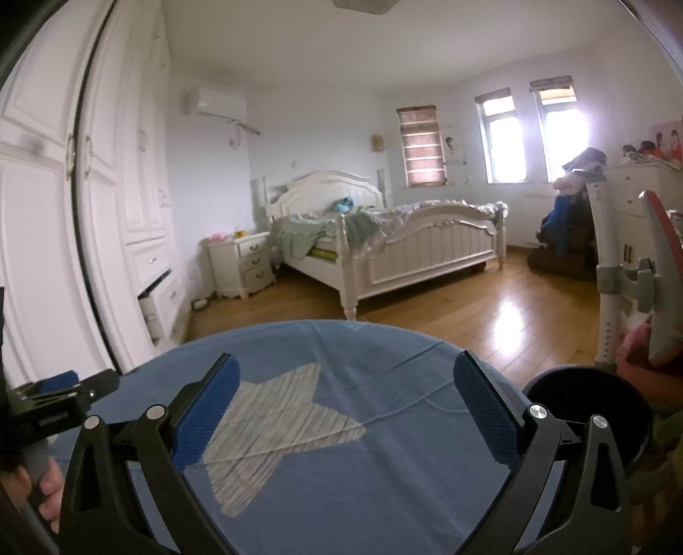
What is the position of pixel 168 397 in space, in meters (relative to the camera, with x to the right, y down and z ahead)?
(-0.242, 0.158, 0.279)

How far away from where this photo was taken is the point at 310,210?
139.72 inches

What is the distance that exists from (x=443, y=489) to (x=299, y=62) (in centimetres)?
375.8

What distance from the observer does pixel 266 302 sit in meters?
2.400

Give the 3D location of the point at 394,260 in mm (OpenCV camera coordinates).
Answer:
(346, -155, 1822)

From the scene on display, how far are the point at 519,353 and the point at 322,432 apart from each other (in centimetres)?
132.0

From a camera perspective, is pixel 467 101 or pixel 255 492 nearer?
pixel 255 492

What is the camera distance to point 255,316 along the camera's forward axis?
2.107 metres

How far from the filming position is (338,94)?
340.9 cm

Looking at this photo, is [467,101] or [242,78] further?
[467,101]

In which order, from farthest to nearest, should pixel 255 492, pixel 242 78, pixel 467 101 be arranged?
pixel 467 101 → pixel 242 78 → pixel 255 492

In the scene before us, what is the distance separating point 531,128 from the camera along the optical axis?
94.31 inches

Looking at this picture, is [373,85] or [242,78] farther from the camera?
[373,85]

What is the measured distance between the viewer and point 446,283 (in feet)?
7.439

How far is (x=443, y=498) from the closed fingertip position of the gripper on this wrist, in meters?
0.140

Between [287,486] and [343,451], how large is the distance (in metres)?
0.061

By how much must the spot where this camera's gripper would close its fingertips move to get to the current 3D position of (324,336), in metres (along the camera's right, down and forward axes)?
(-0.033, 0.048, 0.277)

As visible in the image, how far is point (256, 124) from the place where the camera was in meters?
3.015

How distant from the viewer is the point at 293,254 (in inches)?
104.63

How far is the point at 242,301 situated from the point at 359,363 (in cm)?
242.8

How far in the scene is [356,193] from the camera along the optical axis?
380.7 cm

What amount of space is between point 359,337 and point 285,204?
10.868 feet

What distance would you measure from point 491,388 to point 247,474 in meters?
0.216

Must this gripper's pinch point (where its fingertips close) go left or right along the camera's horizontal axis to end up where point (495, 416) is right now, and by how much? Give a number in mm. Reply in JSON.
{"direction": "right", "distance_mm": 50}

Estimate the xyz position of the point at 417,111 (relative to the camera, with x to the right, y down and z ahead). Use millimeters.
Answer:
(1230, -2881, 3647)

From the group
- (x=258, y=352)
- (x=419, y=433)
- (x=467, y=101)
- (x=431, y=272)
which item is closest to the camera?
(x=419, y=433)

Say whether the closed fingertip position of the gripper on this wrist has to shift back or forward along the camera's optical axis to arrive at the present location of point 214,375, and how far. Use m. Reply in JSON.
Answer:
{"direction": "back", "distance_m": 0.041}
